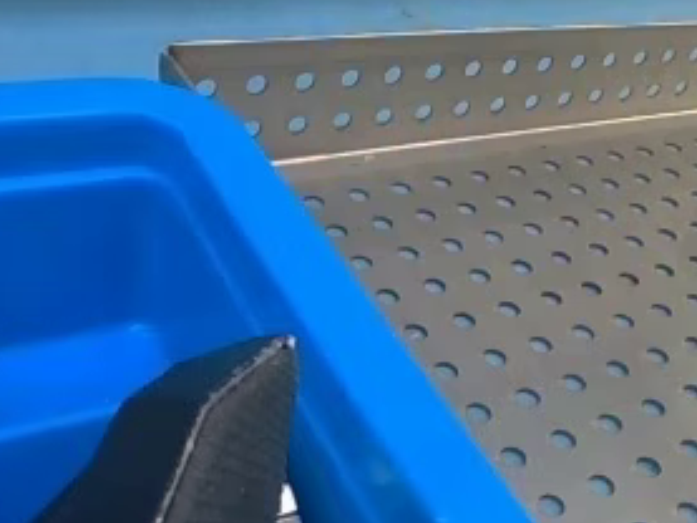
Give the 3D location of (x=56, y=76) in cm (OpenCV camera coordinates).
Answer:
(-9.3, -6.0, 33.5)

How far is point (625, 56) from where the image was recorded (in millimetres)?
366

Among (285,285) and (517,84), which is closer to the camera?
(285,285)

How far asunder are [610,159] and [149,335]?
200 mm

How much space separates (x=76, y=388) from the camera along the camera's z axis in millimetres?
206

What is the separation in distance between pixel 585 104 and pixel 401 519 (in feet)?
0.85

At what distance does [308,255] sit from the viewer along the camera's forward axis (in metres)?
0.18

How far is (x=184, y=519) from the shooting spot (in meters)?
0.07

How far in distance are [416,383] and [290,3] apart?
283mm

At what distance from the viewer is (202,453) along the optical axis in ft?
0.26

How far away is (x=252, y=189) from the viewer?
19.3cm

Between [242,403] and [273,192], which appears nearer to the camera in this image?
[242,403]

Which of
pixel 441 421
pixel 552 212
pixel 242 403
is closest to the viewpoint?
pixel 242 403

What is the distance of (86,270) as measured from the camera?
20.8 centimetres

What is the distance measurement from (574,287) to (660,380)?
0.135 ft

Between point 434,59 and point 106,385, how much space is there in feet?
0.56

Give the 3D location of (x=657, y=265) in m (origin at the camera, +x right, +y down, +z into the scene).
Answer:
(0.098, 0.001, 0.306)

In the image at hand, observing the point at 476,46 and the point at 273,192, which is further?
the point at 476,46

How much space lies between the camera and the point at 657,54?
0.38 meters

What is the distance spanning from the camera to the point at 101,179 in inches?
8.00

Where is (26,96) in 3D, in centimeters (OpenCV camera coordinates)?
(-6.1, -3.2, 19.9)

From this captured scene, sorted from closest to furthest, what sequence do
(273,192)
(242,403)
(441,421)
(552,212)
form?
(242,403), (441,421), (273,192), (552,212)
